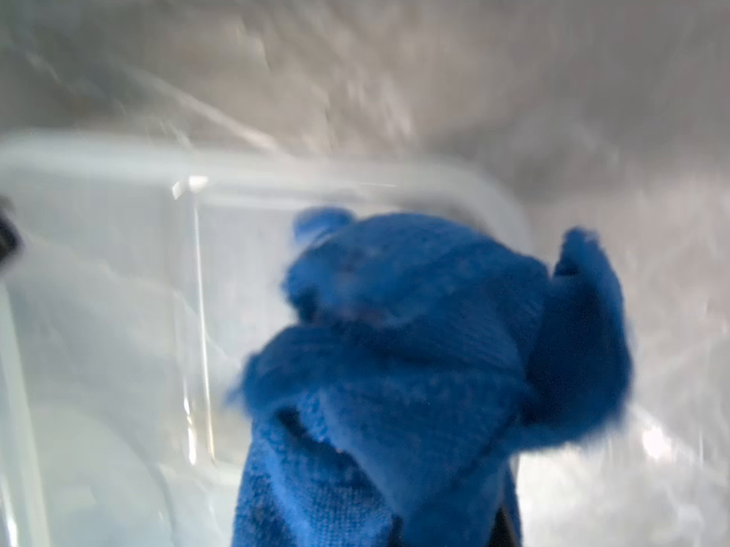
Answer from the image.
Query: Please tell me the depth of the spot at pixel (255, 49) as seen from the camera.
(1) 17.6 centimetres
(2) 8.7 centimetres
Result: 1
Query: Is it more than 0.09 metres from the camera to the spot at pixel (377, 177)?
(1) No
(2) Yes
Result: 2
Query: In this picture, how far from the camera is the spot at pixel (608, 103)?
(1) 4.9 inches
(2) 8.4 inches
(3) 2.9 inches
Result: 1
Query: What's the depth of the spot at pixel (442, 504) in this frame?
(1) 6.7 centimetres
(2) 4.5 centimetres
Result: 1
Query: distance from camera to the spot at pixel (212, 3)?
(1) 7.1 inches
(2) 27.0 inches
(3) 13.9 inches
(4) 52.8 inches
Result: 1
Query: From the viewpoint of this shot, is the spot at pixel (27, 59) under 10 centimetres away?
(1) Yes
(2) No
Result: 2
